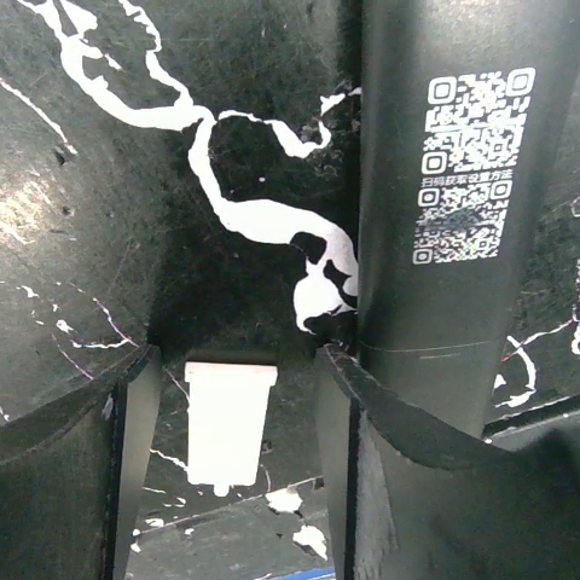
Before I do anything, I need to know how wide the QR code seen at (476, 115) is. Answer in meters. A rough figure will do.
0.02 m.
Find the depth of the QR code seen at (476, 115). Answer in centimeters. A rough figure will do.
10 cm.
